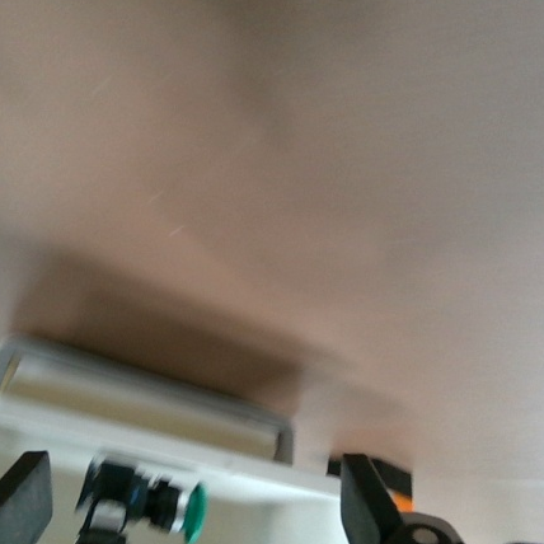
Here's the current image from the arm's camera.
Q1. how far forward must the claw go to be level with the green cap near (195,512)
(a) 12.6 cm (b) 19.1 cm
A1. (b) 19.1 cm

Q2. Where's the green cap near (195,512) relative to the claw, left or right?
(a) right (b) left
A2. (b) left

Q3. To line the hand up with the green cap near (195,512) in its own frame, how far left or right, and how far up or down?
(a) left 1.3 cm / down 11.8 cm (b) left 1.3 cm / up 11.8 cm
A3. (a) left 1.3 cm / down 11.8 cm

